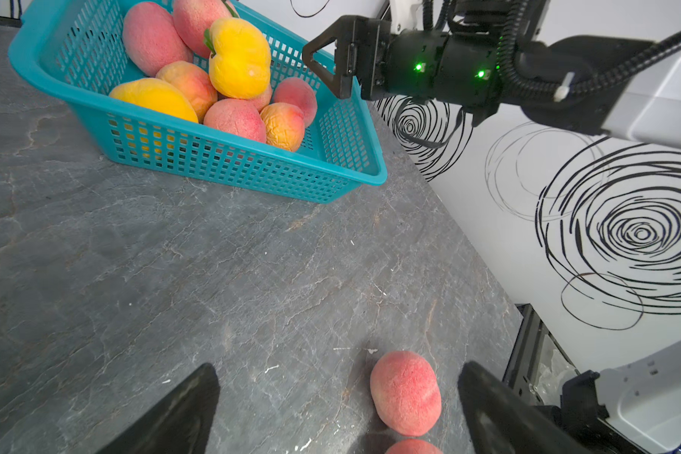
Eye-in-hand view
Input: Taking the top-left corner as the origin, which would have the maximum y pixel coordinate, the fruit at [154, 44] or the pink peach at [232, 115]?
Output: The pink peach
Input: From which side should air be blown at the fruit at [154, 44] to move it away from the photo's middle, right or left?
Output: Right
Input: If a scanner read this picture from top to bottom, which of the fruit at [154, 44] or the pink-red peach at [404, 386] would get scanned first?
Output: The fruit
Input: If image x increased to the left instead, would the x of the pink-red peach at [404, 386] minus the x of the fruit at [154, 44] be negative or positive?
Output: Negative
Input: With x increasing rightward, is the step dx from the image centre to the turquoise basket at [66, 48] positive?
Output: No
Input: If a person looks straight into the lens, is the pink-red peach at [404, 386] on their right side relative to the pink peach at [232, 115]?
Output: No
